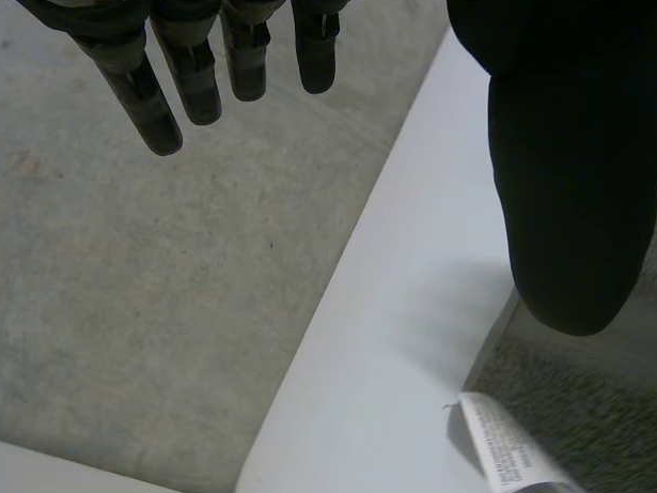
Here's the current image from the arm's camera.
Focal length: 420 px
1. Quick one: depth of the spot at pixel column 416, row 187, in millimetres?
513 millimetres
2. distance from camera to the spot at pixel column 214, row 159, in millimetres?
572 millimetres
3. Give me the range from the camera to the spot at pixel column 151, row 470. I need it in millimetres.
565 millimetres
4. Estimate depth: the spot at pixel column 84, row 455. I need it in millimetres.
542 millimetres
